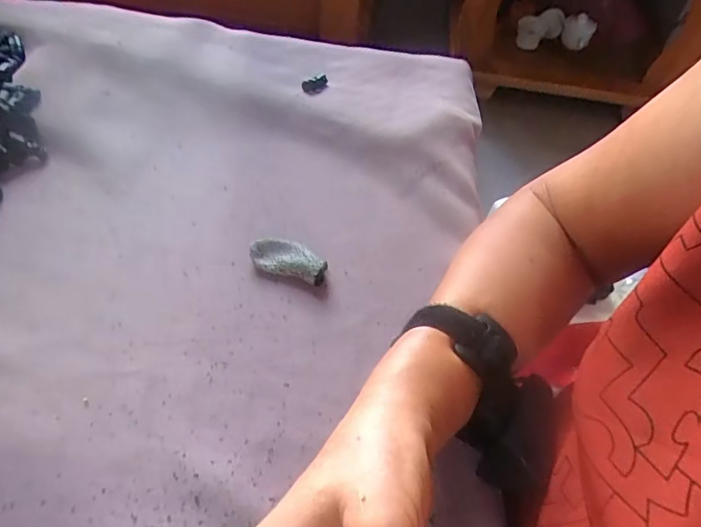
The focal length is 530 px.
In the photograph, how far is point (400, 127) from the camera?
18.37 inches

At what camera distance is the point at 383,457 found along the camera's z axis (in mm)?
215

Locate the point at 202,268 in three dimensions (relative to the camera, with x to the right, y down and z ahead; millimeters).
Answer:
(-107, 3, 380)

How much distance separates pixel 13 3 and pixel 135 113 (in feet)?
0.77

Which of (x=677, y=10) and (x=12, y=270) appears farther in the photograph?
(x=677, y=10)

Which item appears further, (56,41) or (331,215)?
(56,41)

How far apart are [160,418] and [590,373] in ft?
0.77

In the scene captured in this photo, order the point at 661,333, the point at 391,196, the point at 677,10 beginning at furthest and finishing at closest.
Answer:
the point at 677,10 → the point at 391,196 → the point at 661,333

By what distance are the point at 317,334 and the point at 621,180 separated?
0.20 metres

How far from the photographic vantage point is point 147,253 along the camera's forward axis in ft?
1.27

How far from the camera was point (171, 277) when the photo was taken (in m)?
0.38

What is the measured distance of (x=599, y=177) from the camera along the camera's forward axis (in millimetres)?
302

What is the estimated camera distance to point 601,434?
213 millimetres

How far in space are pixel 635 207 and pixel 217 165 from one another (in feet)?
1.03

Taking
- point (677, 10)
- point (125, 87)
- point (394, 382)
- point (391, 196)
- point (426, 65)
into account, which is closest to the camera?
point (394, 382)

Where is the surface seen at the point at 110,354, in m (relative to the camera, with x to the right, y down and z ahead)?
(-0.152, 0.057, 0.334)

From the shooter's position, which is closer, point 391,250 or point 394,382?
point 394,382

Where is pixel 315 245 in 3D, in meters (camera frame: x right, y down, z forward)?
(-0.027, -0.014, 0.403)

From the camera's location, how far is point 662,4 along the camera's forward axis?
1.47 metres

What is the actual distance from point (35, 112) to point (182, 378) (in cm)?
28.3

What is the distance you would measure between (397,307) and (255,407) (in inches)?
4.73

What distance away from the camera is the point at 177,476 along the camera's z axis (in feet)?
0.95

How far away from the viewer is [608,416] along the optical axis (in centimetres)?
21.1
